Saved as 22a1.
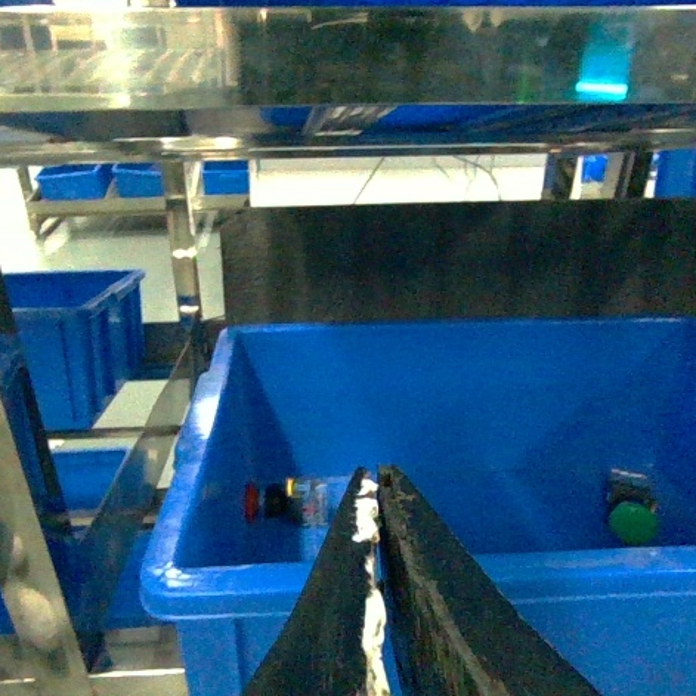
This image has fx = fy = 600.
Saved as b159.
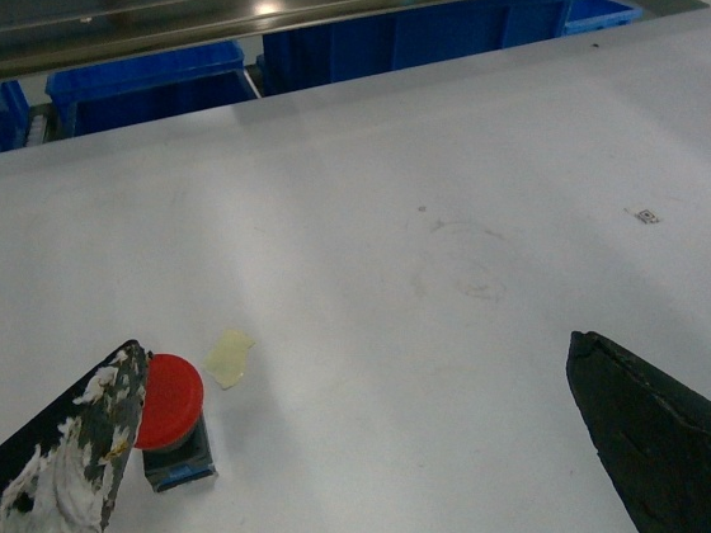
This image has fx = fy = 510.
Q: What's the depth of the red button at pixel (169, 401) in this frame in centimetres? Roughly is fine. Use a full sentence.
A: From the viewpoint of this photo, the red button at pixel (169, 401) is 20 cm away.
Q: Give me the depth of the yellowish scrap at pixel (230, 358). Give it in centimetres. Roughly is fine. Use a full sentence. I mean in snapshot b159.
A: Seen from the camera, the yellowish scrap at pixel (230, 358) lies at a depth of 29 cm.
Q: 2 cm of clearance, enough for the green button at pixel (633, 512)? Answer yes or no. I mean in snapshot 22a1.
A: No.
